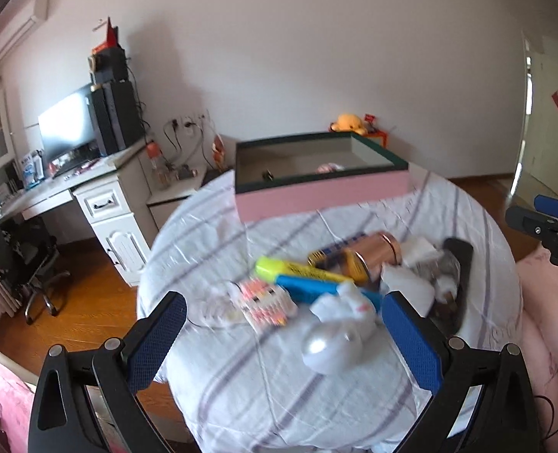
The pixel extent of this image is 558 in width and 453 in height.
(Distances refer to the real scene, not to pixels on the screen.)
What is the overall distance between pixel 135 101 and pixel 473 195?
2.751m

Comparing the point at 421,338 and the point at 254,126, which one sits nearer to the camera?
the point at 421,338

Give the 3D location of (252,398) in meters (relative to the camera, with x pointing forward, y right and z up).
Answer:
(0.146, -0.020, -0.132)

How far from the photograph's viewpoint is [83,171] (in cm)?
79.7

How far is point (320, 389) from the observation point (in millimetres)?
144

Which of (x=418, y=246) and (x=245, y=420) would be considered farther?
(x=418, y=246)

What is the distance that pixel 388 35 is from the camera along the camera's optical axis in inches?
41.60

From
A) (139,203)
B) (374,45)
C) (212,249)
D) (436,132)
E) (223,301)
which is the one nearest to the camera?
(223,301)

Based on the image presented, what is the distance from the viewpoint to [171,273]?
26.2 centimetres

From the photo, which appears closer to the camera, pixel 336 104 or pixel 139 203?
pixel 139 203

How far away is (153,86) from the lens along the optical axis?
3.506 feet

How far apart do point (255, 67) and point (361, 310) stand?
4.551 feet

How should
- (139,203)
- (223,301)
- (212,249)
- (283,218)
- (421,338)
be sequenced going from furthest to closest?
(139,203)
(283,218)
(212,249)
(223,301)
(421,338)

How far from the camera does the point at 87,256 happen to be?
144.2cm

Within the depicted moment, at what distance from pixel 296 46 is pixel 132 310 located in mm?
1742

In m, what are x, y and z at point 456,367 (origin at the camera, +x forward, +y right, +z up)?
(0.048, 0.055, -0.044)

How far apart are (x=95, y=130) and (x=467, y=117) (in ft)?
8.824

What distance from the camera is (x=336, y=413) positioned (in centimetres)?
12.7

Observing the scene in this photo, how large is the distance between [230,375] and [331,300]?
0.336 feet

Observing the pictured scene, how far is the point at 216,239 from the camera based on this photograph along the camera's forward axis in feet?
1.015

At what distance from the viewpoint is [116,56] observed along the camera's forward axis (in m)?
0.762

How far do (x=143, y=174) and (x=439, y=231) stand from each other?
1.252 metres

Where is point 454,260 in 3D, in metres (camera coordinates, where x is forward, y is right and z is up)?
(0.179, 0.168, -0.033)
